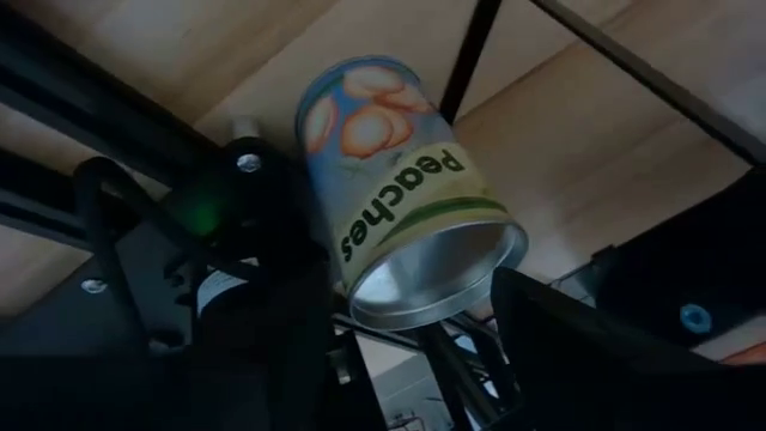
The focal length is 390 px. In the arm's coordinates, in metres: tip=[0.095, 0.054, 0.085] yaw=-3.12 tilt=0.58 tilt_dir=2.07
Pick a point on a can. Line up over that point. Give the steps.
Can: pixel (424, 231)
Spot straight below the gripper: (400, 236)
Offset right in the image ~ 0.006 m
Offset up in the image ~ 0.006 m
Image right, in the arm's axes = (cos(yaw), sin(yaw)) = (cos(-3.12), sin(-3.12)) = (-1.000, -0.022)
Image up, in the arm's axes = (-sin(yaw), cos(yaw)) = (0.022, -1.000)
Move = offset right * image right + offset up * image up = 0.006 * (-1.000, -0.022) + 0.006 * (0.022, -1.000) = (-0.006, -0.006) m
New position = tip + move = (0.095, 0.054) + (-0.006, -0.006) = (0.089, 0.048) m
Distance to move = sqrt((-0.006)**2 + (-0.006)**2) = 0.008 m
Lined up already (within 0.02 m)? 0.008 < 0.02, so yes
